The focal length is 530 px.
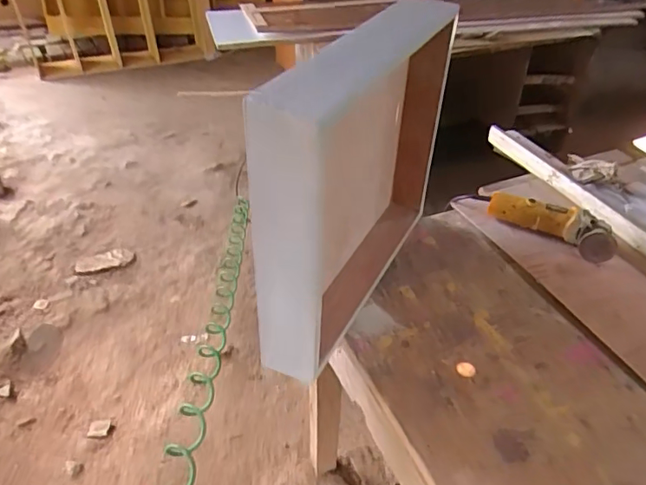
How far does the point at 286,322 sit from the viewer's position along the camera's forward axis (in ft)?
2.463

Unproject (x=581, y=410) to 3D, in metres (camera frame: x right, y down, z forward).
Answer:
(0.410, 0.267, 0.809)

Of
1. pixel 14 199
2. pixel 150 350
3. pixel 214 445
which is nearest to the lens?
pixel 214 445

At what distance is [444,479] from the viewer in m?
0.723

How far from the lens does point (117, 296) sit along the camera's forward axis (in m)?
2.041

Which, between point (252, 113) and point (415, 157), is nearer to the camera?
point (252, 113)

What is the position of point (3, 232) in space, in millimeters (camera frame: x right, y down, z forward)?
(-1265, -41, 2170)

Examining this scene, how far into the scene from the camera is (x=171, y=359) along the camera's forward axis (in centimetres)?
183.6

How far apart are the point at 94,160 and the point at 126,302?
0.858m

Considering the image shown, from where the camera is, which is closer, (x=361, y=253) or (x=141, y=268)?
(x=361, y=253)

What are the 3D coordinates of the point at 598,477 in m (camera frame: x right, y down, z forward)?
(0.393, 0.335, 0.725)

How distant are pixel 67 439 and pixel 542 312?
1402mm

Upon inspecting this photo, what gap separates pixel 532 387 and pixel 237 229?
1326 millimetres

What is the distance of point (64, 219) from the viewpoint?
2.273m

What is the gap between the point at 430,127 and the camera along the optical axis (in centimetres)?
111.2

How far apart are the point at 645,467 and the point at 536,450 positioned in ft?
0.507

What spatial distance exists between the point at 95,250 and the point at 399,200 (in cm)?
149.4

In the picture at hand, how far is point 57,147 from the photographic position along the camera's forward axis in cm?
255.5

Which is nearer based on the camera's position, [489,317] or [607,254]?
[489,317]

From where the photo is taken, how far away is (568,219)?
109.7cm

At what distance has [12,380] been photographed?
1733 mm

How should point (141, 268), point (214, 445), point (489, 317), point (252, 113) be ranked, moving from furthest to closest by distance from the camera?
point (141, 268)
point (214, 445)
point (489, 317)
point (252, 113)

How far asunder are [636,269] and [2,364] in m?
1.846
